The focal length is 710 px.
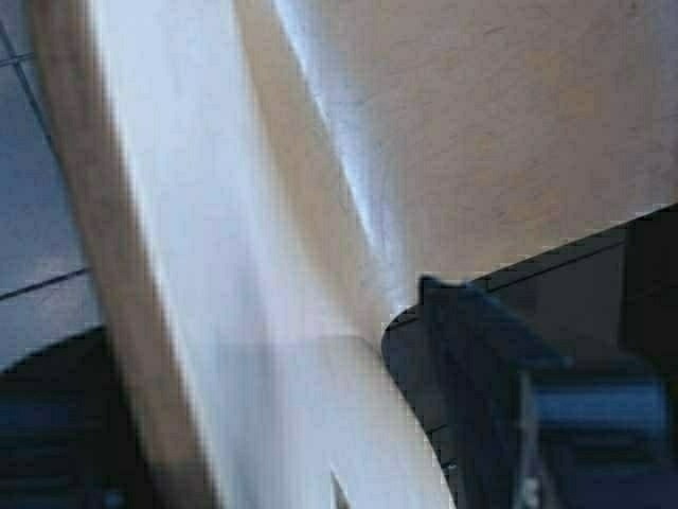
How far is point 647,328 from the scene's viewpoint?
50.38 inches
